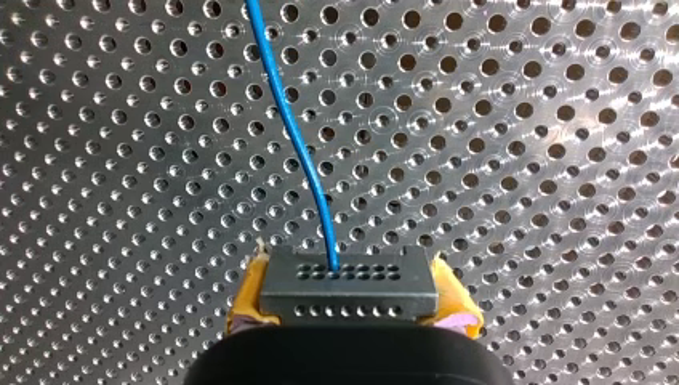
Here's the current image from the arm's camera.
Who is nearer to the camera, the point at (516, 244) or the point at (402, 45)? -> the point at (402, 45)
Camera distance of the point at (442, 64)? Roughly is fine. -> 0.24 m
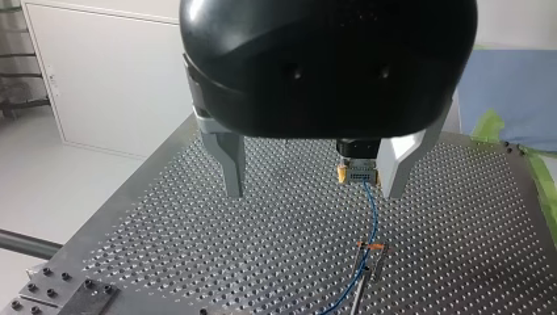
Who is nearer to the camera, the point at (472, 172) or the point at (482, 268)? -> the point at (482, 268)
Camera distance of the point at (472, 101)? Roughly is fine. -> 1.16 m
